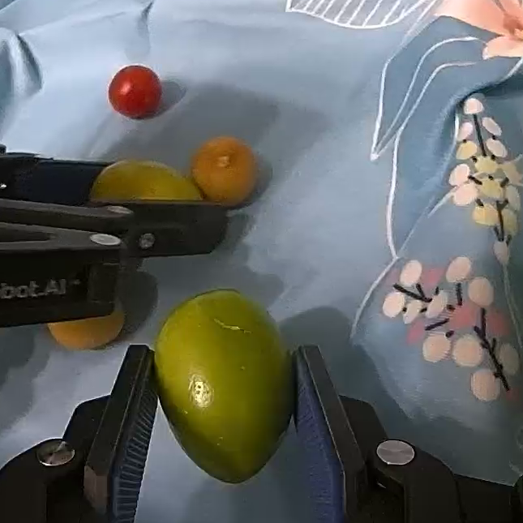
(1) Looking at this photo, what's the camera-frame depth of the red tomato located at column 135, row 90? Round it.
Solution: approximately 24 centimetres
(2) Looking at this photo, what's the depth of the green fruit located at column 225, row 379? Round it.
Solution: approximately 10 centimetres
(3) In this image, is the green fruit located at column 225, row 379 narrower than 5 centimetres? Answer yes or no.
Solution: yes
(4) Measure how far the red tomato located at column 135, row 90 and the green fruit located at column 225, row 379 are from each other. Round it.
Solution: approximately 17 centimetres
